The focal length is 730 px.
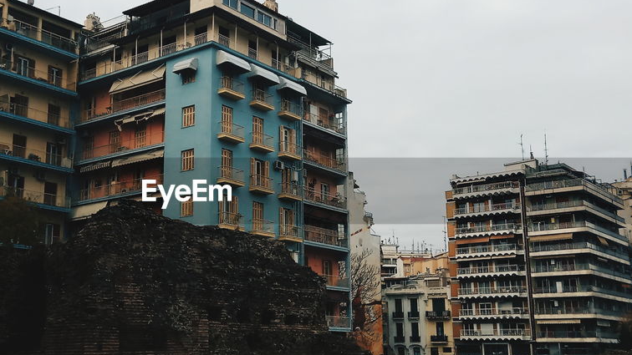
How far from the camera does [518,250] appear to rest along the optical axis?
2365 inches

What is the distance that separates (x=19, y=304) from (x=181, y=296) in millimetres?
3265

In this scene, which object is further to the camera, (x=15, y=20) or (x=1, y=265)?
(x=15, y=20)

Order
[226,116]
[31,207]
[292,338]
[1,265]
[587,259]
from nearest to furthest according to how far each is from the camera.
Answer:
[1,265] → [292,338] → [31,207] → [226,116] → [587,259]

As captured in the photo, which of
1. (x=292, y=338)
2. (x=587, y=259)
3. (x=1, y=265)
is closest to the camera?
(x=1, y=265)

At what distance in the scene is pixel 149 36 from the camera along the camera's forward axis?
4102cm

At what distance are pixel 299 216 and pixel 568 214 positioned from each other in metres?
27.9

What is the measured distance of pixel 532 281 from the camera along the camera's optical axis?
59.6 metres

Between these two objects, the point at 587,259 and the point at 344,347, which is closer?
the point at 344,347

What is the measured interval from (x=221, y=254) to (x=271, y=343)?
7.75 feet

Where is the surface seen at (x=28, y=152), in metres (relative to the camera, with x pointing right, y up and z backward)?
(-16.09, 1.41, -40.01)

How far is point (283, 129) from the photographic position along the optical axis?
4142cm

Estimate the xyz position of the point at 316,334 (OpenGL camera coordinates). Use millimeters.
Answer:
(2, -3742, -17253)

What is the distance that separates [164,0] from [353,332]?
2259 cm

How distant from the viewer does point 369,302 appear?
5363 centimetres

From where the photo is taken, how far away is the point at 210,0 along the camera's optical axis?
126 ft

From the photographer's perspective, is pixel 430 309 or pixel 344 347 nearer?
pixel 344 347

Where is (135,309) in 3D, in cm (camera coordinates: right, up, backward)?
(-312, -228, -1235)

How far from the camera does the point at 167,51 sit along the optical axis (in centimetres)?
3947

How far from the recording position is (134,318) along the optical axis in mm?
12282

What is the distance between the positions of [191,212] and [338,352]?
2010cm

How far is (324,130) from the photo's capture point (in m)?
44.7

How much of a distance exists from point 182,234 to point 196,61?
24.0 m
